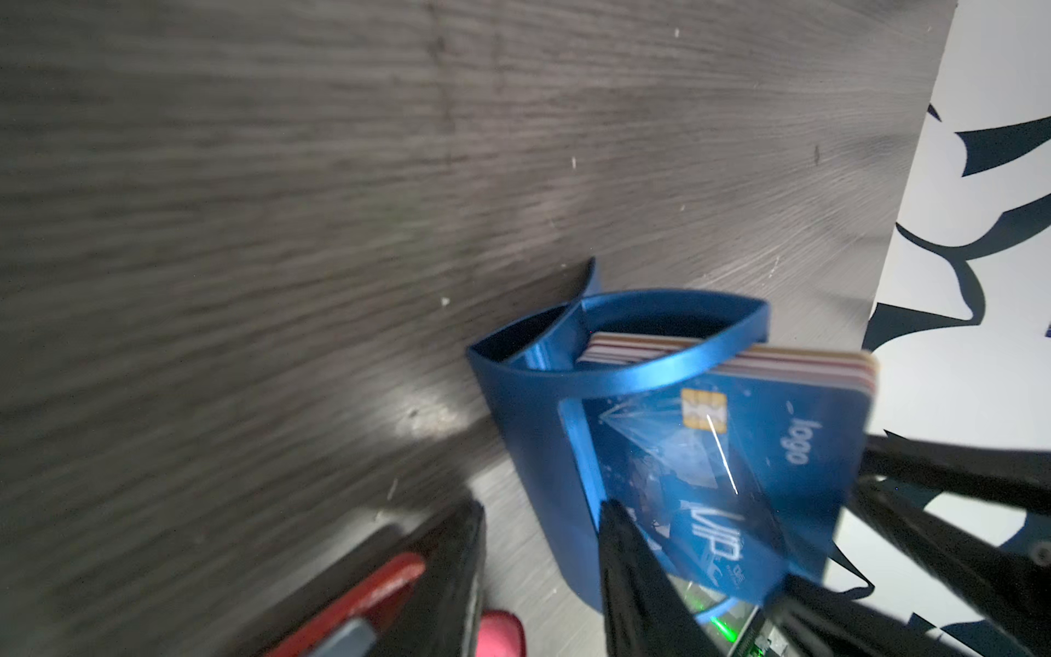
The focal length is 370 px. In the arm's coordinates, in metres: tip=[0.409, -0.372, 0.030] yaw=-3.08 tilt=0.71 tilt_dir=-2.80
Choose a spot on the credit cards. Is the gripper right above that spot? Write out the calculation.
Credit cards: at (739, 455)
Where the gripper would land: (501, 500)
Gap right in the picture ≈ 0.030 m
Gap up in the picture ≈ 0.026 m
Picture right, in the arm's axes = (cos(yaw), sin(yaw)) = (cos(-3.08), sin(-3.08)) = (-0.998, -0.062)
Picture up, in the arm's axes = (-sin(yaw), cos(yaw)) = (0.062, -0.998)
Move = gap right × picture right + gap up × picture up = 0.030 × (-0.998, -0.062) + 0.026 × (0.062, -0.998) = (-0.028, -0.028) m
Target = tip + move = (0.409, -0.372) + (-0.028, -0.028) = (0.381, -0.400) m
Length of the move = √((-0.028)² + (-0.028)²) = 0.040 m
Lined up (within 0.02 m)? 0.040 ≥ 0.02, so no
